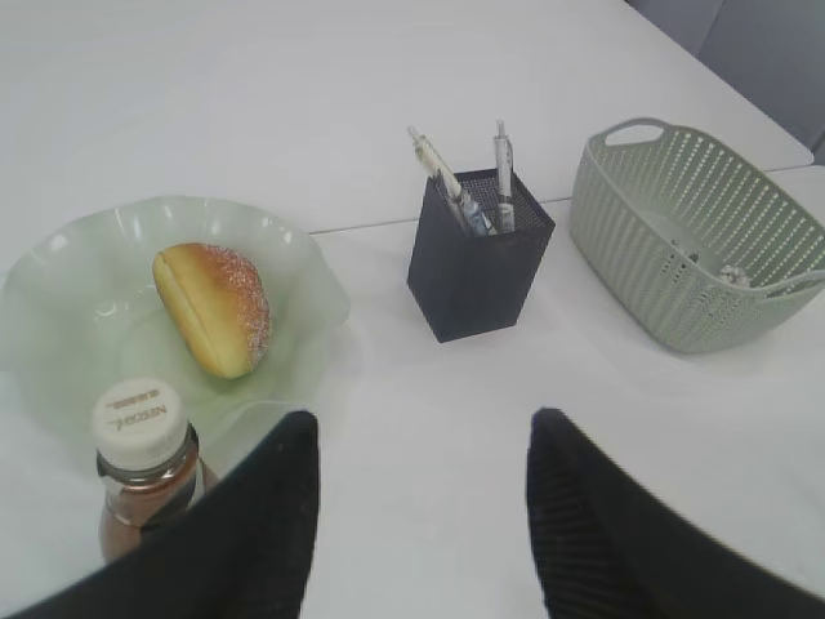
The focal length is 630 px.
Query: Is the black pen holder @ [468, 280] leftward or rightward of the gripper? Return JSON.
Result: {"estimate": "right"}
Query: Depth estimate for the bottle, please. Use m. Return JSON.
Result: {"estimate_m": 0.242}
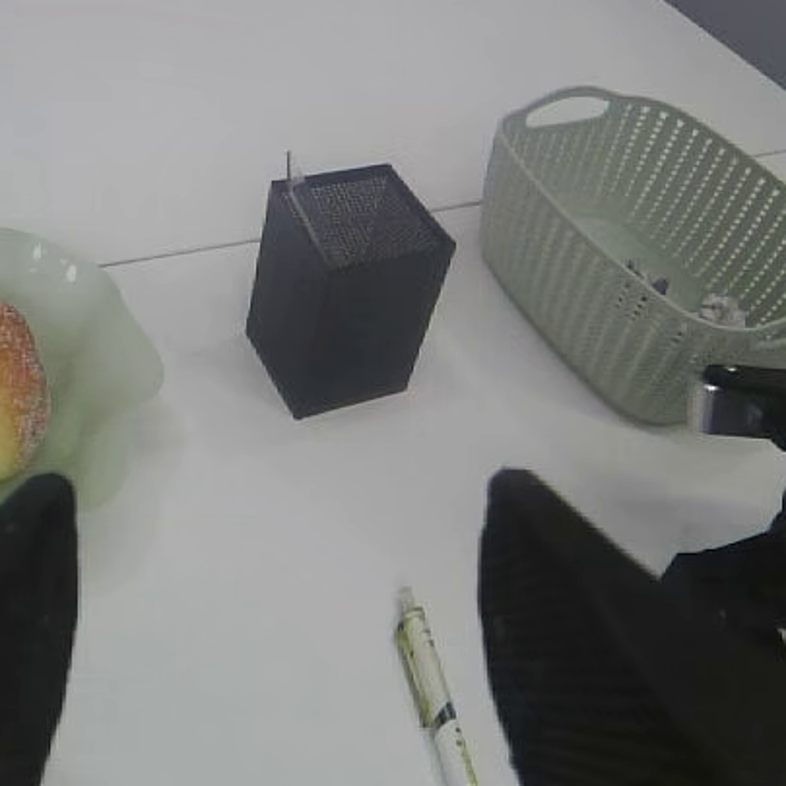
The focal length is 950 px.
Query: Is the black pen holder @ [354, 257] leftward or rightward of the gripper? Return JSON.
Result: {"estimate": "right"}
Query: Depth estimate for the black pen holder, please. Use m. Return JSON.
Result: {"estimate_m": 0.448}
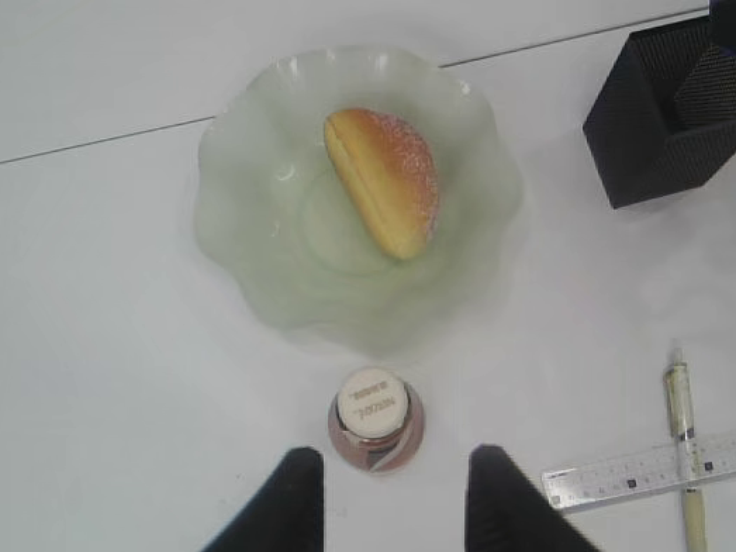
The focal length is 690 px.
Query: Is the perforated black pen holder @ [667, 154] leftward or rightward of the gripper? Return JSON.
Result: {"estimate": "right"}
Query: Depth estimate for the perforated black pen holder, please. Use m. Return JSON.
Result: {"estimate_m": 0.430}
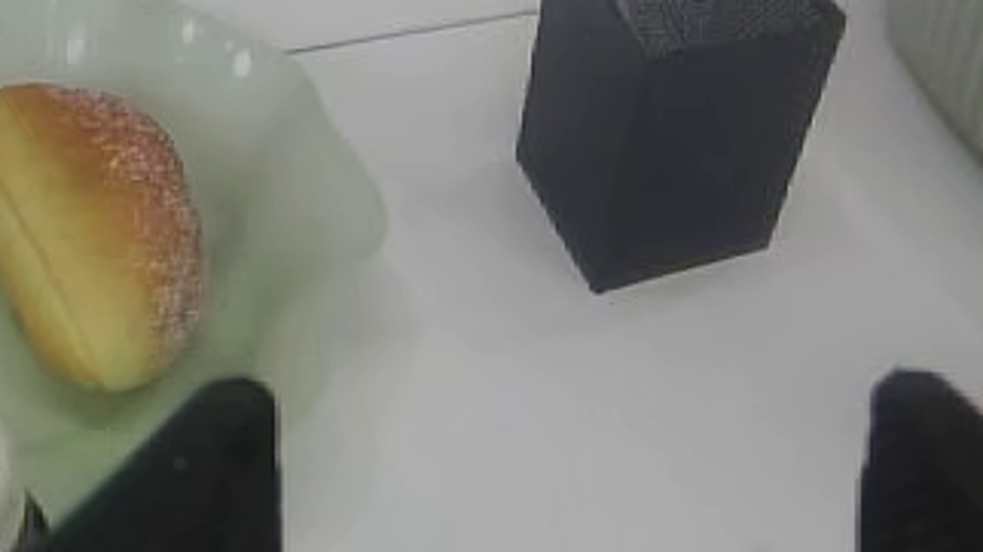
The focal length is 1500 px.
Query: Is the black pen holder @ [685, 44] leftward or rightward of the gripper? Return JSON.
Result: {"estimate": "right"}
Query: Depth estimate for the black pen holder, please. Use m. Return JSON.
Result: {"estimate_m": 0.446}
